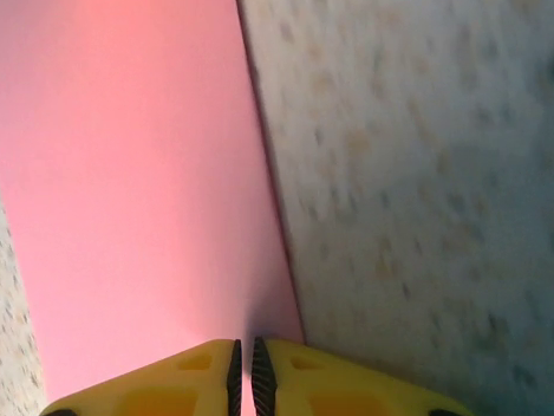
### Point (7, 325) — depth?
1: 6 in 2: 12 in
1

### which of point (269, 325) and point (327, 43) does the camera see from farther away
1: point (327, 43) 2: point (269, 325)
2

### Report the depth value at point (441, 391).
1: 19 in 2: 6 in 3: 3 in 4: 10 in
3

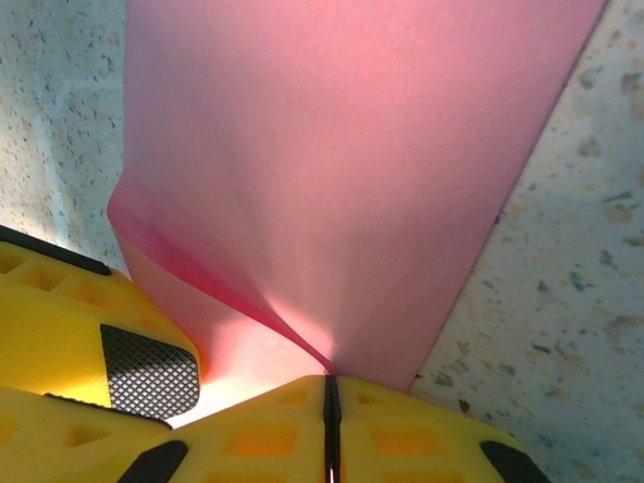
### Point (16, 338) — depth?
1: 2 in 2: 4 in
2

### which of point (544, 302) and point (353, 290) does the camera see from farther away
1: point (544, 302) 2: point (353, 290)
2

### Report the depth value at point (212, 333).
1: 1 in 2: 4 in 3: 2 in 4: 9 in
2

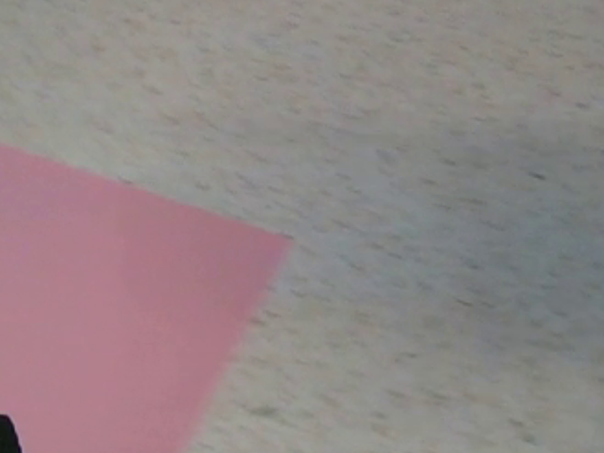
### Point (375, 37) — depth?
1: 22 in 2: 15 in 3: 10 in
2

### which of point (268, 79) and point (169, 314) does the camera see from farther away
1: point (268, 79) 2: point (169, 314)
1

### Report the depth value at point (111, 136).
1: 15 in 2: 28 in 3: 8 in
1

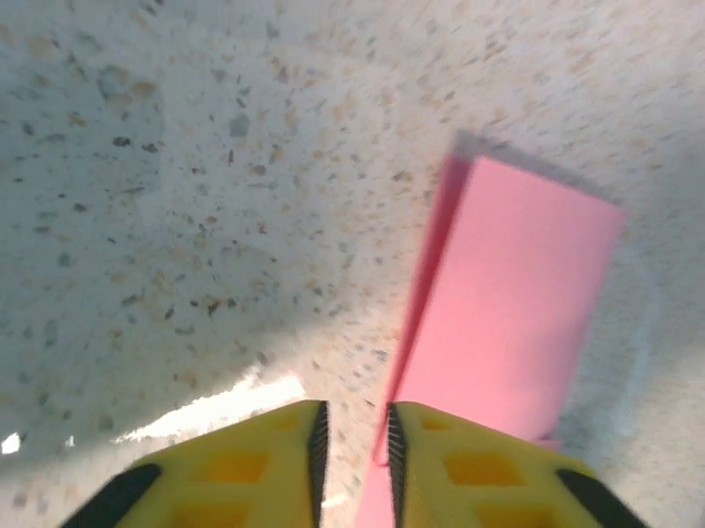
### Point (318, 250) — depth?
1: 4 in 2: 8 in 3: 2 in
1

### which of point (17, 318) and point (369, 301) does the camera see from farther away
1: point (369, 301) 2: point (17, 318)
1

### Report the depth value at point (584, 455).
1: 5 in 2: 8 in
2

